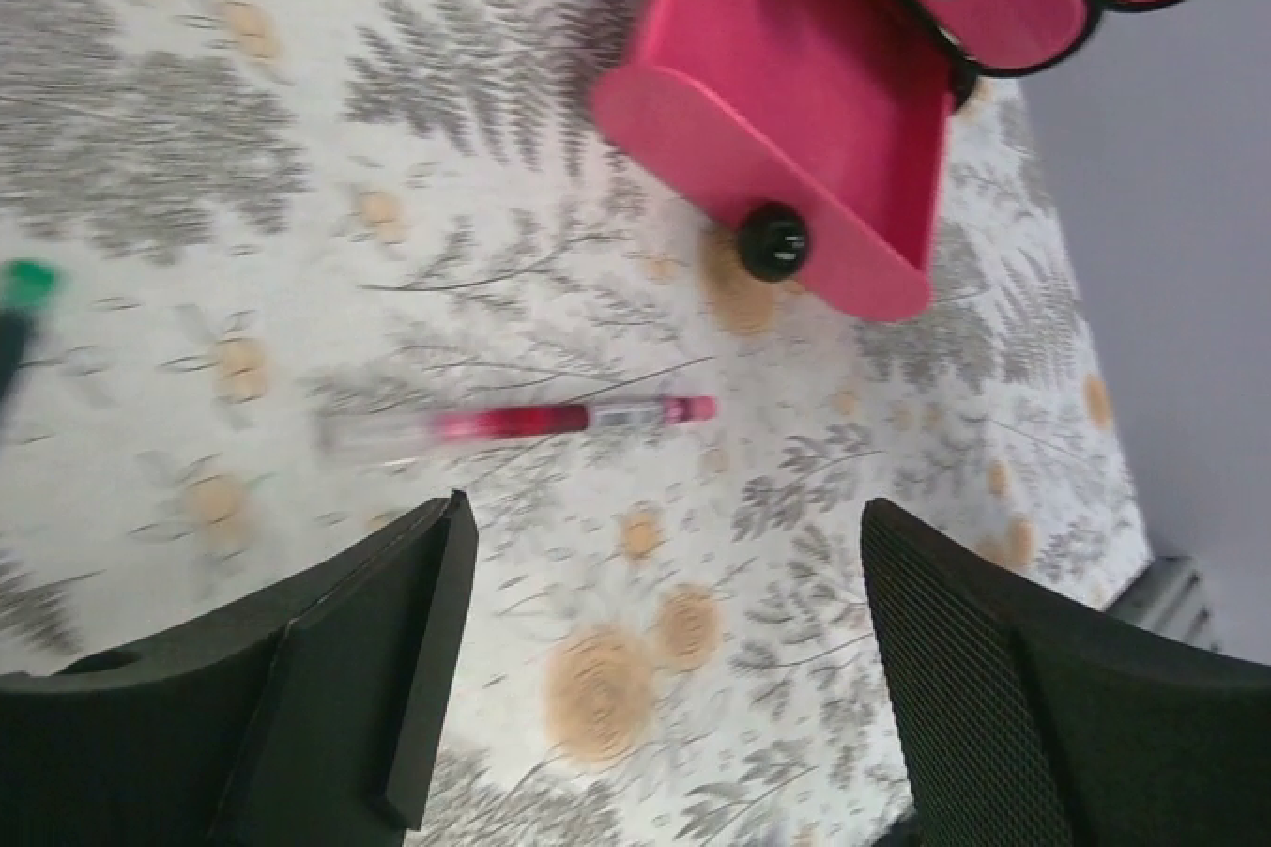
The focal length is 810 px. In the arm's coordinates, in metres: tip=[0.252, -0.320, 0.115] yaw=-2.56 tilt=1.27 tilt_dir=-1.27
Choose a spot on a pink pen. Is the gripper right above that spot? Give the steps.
Pink pen: pixel (385, 438)
Where the gripper would land: (412, 551)
Gap right in the picture ≈ -0.011 m
Gap up in the picture ≈ 0.030 m
Picture right, in the arm's axes = (cos(yaw), sin(yaw)) = (cos(-2.56), sin(-2.56)) = (-0.836, -0.549)
Picture up, in the arm's axes = (-sin(yaw), cos(yaw)) = (0.549, -0.836)
Move = gap right × picture right + gap up × picture up = -0.011 × (-0.836, -0.549) + 0.030 × (0.549, -0.836) = (0.026, -0.019) m
Goal = tip + move = (0.252, -0.320) + (0.026, -0.019) = (0.278, -0.339) m
Distance to move = √(0.026² + (-0.019)²) = 0.032 m
Lined up (within 0.02 m)? 0.032 ≥ 0.02, so no
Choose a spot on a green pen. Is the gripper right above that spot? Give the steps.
Green pen: pixel (25, 282)
Where the gripper would land: (412, 551)
Gap right in the picture ≈ -0.096 m
Gap up in the picture ≈ 0.049 m
Picture right, in the arm's axes = (cos(yaw), sin(yaw)) = (cos(-2.56), sin(-2.56)) = (-0.836, -0.549)
Picture up, in the arm's axes = (-sin(yaw), cos(yaw)) = (0.549, -0.836)
Move = gap right × picture right + gap up × picture up = -0.096 × (-0.836, -0.549) + 0.049 × (0.549, -0.836) = (0.107, 0.012) m
Goal = tip + move = (0.252, -0.320) + (0.107, 0.012) = (0.359, -0.308) m
Distance to move = √(0.107² + 0.012²) = 0.108 m
Lined up (within 0.02 m)? 0.108 ≥ 0.02, so no
